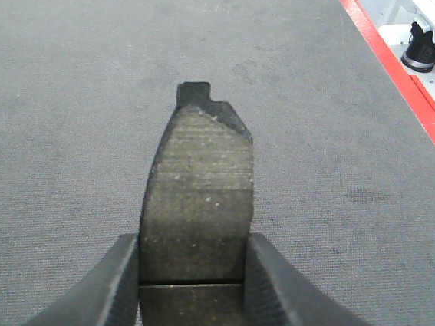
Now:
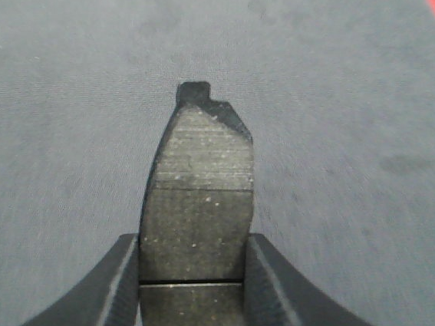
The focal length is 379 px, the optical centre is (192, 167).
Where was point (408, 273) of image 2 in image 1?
[373, 286]
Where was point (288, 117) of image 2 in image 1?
[267, 156]
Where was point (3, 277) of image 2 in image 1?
[9, 285]
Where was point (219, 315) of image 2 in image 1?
moved
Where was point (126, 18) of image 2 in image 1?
[130, 76]
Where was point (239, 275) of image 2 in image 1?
moved
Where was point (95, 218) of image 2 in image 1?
[95, 236]
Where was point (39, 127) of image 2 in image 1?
[50, 160]
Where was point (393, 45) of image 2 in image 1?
[354, 102]
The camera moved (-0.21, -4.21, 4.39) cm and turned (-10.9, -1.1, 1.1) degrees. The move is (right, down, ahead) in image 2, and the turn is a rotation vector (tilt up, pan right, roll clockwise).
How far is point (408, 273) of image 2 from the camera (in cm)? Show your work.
Same point in image 1: (373, 286)
Lens distortion: small
With the camera's turn undone = (373, 286) rotated by (10.9, 1.1, -1.1) degrees = (376, 208)
Parallax in y = 208 − 273 = -65 px
Pixels from centre = 208 − 167 = 41 px
Depth = (focal length × move down − pixels from centre × move ahead) ÷ parallax = (379 × (-4.21) − 41 × 4.39) ÷ (-65) = (-1595.59 − 179.99) ÷ (-65) = -1775.58 ÷ (-65) = 27.3 cm
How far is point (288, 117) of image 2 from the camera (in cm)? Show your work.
Same point in image 1: (267, 156)
Lens distortion: small
With the camera's turn undone = (267, 156) rotated by (10.9, 1.1, -1.1) degrees = (276, 81)
Parallax in y = 81 − 117 = -36 px
Pixels from centre = 81 − 167 = -86 px
Depth = (focal length × move down − pixels from centre × move ahead) ÷ parallax = (379 × (-4.21) − (-86) × 4.39) ÷ (-36) = (-1595.59 − (-377.54)) ÷ (-36) = -1218.05 ÷ (-36) = 33.8 cm
